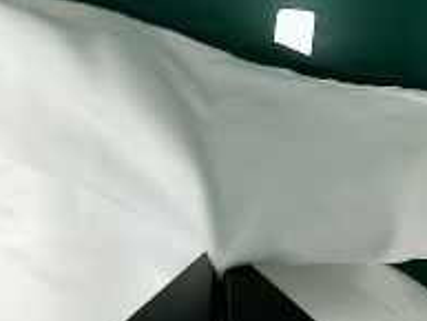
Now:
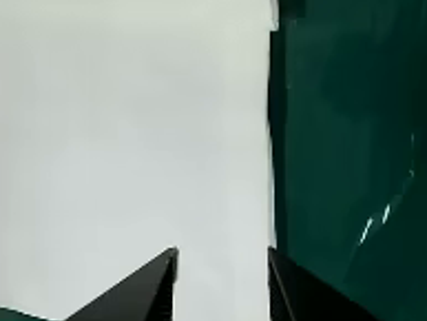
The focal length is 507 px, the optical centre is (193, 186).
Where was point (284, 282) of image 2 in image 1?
on the gripper
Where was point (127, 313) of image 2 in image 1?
on the gripper
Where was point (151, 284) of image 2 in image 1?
on the gripper
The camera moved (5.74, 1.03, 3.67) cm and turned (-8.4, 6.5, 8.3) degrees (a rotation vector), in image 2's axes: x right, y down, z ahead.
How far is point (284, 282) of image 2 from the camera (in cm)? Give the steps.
In image 1: it moves with the camera, so can't triangulate
Depth: about 13.7 cm
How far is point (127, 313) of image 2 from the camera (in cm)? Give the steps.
In image 1: it moves with the camera, so can't triangulate
Depth: about 11.9 cm
